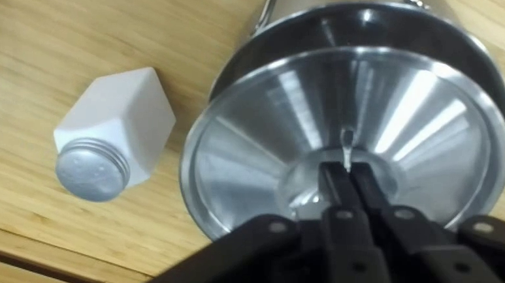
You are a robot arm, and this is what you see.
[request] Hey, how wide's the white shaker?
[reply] 4.8 cm
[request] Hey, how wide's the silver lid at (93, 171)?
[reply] 3.0 cm
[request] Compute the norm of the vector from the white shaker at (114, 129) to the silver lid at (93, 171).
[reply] 2.0 cm
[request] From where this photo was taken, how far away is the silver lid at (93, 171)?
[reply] 20.5 cm
